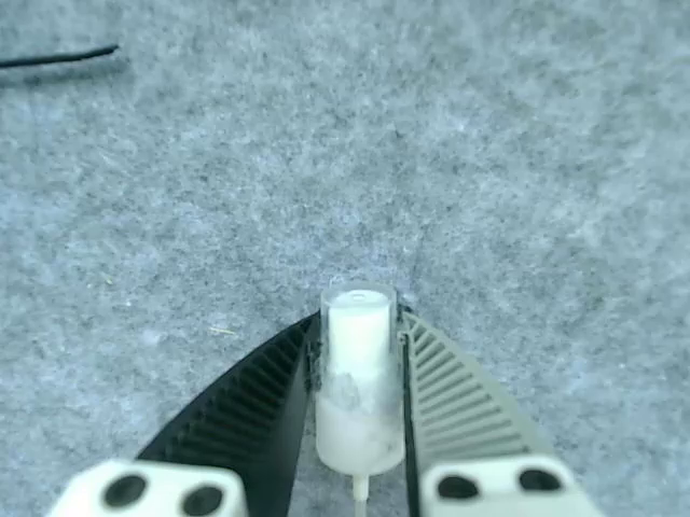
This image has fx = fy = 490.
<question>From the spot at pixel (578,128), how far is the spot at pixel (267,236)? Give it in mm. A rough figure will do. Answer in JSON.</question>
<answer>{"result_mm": 107}</answer>
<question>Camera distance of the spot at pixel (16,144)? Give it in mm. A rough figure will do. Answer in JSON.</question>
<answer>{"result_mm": 154}</answer>
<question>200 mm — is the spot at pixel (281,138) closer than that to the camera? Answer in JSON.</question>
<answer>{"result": true}</answer>
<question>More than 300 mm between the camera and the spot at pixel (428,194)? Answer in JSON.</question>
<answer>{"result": false}</answer>
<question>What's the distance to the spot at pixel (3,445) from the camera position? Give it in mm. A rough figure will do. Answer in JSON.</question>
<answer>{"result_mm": 173}</answer>
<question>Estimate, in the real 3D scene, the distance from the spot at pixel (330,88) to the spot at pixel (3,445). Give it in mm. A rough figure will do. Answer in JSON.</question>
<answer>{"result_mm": 168}</answer>
